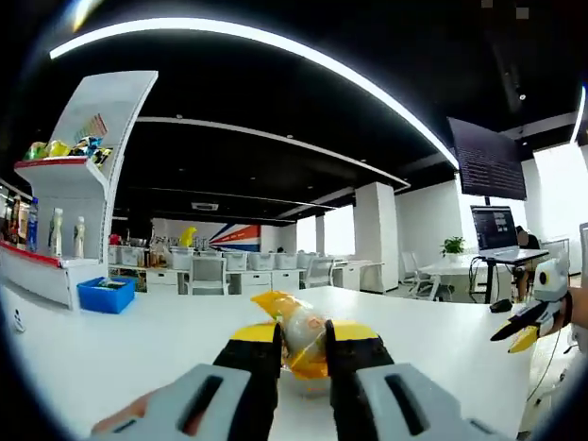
what is distance between the wrapped marshmallow @ (297, 330) and the point at (344, 227)
Tell me briefly. I get 556cm.
Say whether the wrapped marshmallow @ (297, 330) sits closer to the lens than the point at (334, 89) does. Write 1 for yes and 0 for no. 1
Which one is more in the foreground, the point at (194, 355) or the point at (344, 227)? Tell me briefly. Pretty sure it's the point at (194, 355).
Depth to the point at (161, 259), please. Tell me briefly. Around 204cm.
For the point at (222, 334) and the point at (462, 280), which is farther from the camera? Tell me briefly. Looks like the point at (462, 280).
What's the camera depth reading for the point at (300, 90)? Tell me briefly. 209cm, roughly.
